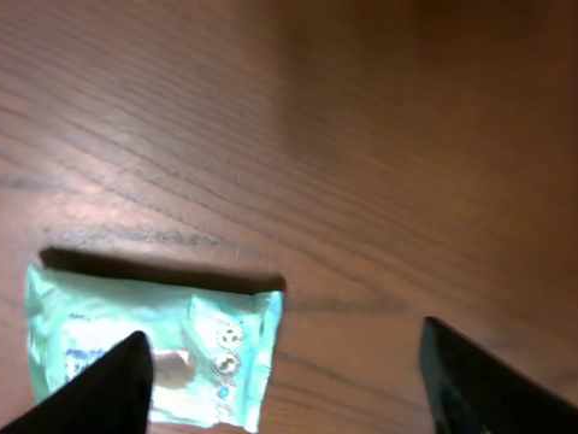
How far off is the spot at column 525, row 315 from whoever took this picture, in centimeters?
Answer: I'd say 24.8 cm.
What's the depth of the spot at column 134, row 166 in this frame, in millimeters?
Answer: 178 mm.
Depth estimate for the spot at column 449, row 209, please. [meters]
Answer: Estimated at 0.210 m.
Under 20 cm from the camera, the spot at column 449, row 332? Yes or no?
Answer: yes
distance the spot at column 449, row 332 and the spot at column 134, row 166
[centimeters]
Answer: roughly 14.9 cm
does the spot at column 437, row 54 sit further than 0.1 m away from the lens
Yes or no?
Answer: yes
